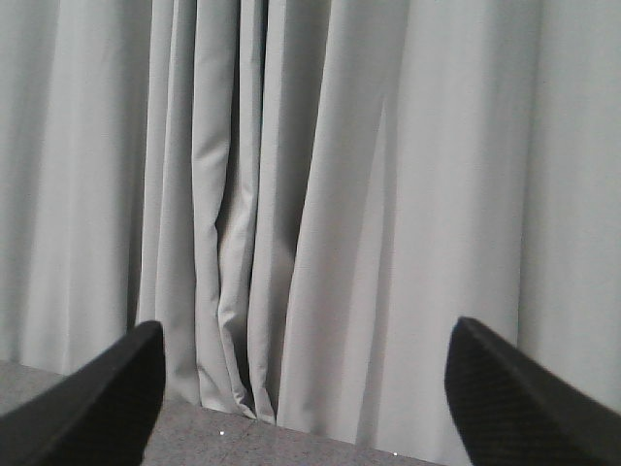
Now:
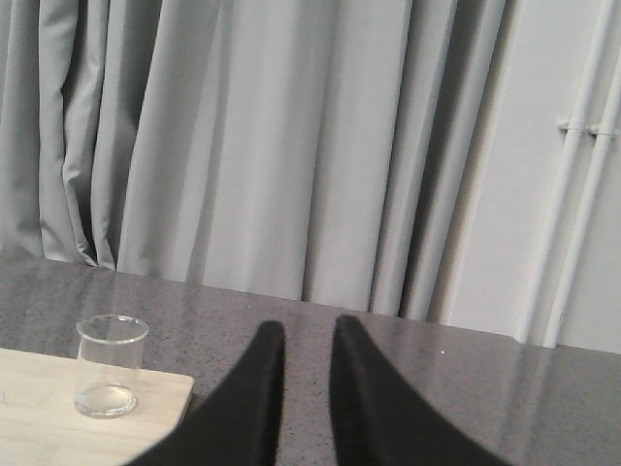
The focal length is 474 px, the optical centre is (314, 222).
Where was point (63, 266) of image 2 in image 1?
[221, 418]
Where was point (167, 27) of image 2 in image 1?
[324, 143]
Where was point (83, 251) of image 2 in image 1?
[241, 402]
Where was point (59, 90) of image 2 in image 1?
[213, 225]
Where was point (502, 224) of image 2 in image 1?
out of view
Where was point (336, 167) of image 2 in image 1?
[551, 293]
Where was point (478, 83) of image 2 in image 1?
out of view
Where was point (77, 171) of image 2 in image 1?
[232, 312]
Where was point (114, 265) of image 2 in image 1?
[273, 418]
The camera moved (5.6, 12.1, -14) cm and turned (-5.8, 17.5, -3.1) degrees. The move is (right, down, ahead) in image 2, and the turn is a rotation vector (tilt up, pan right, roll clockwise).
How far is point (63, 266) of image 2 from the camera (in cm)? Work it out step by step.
Match in image 1: (221, 418)
Lens distortion: small
Without the rotation = (221, 418) rotated by (5.8, -17.5, 3.1) degrees = (52, 373)
Parallax in y = 373 - 266 = 107 px
Pixels from centre = 373 - 222 = 151 px
Depth = (focal length * move down - pixels from centre * move ahead) / parallax = (474 * 12.1 - 151 * (-14)) / 107 = (5735.4 - (-2114)) / 107 = 7849.4 / 107 = 73.4 cm
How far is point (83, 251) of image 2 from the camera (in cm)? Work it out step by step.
Match in image 1: (241, 402)
Lens distortion: small
Without the rotation = (241, 402) rotated by (5.8, -17.5, 3.1) degrees = (76, 355)
Parallax in y = 355 - 251 = 104 px
Pixels from centre = 355 - 222 = 133 px
Depth = (focal length * move down - pixels from centre * move ahead) / parallax = (474 * 12.1 - 133 * (-14)) / 104 = (5735.4 - (-1862)) / 104 = 7597.4 / 104 = 73.1 cm
